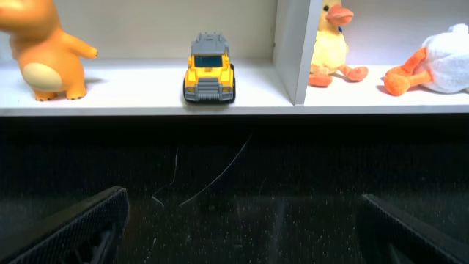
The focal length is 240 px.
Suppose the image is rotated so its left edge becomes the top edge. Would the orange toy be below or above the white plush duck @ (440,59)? above
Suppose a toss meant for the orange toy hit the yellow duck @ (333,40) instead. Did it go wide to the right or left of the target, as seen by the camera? right
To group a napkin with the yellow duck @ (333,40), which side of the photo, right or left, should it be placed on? right
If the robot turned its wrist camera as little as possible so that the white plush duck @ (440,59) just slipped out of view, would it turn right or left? left
